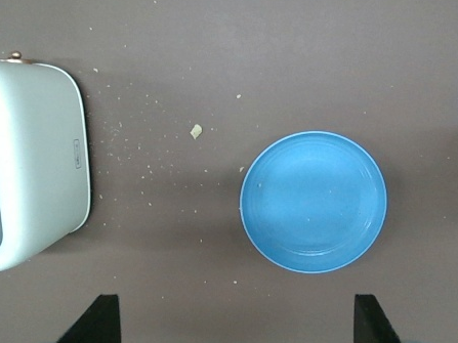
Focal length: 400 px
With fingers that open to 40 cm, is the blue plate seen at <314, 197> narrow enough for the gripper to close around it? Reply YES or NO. YES
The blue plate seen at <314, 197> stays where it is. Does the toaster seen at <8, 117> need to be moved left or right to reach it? right
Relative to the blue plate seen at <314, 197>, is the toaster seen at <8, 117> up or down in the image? up
